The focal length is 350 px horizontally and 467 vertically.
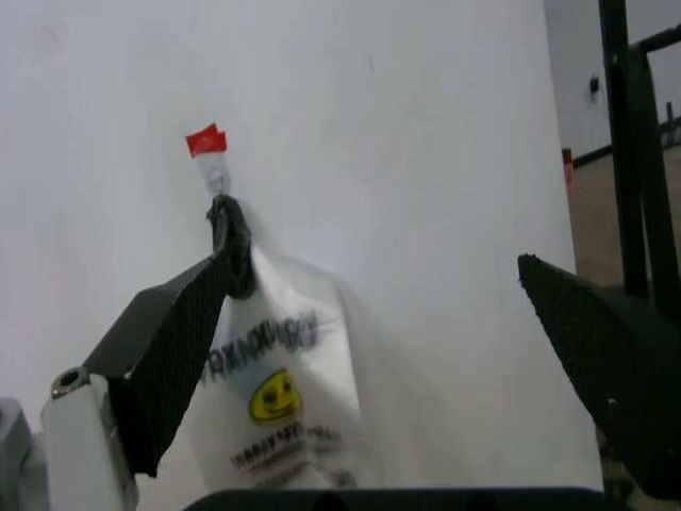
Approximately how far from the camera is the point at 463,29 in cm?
48.5

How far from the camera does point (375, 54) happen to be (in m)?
0.495

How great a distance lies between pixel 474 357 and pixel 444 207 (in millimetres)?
195

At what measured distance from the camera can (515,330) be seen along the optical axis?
55.7cm

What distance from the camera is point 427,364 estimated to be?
1.870 ft

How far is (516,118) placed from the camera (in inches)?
19.81

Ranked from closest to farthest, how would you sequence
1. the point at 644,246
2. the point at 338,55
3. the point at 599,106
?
the point at 338,55 < the point at 644,246 < the point at 599,106

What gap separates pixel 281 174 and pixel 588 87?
9.644ft

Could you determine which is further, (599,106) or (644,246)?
(599,106)

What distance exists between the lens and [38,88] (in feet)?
1.690

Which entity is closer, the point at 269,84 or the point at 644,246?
the point at 269,84

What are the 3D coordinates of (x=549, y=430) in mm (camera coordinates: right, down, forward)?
(367, 221, 585)

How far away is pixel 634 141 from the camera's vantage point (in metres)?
0.763

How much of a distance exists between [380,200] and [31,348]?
62.3cm

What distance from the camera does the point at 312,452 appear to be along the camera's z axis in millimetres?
584

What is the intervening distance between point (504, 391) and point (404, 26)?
46.2cm

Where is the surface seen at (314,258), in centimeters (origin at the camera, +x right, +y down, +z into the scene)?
(-3.4, 0.0, 54.6)

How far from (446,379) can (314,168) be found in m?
0.337

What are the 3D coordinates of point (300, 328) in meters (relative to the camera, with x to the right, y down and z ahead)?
(-0.053, 0.078, 0.515)

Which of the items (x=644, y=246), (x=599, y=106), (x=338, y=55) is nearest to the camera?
(x=338, y=55)

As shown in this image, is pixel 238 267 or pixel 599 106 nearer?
pixel 238 267

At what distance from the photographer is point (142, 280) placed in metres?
0.561

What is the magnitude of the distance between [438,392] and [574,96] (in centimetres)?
277.1
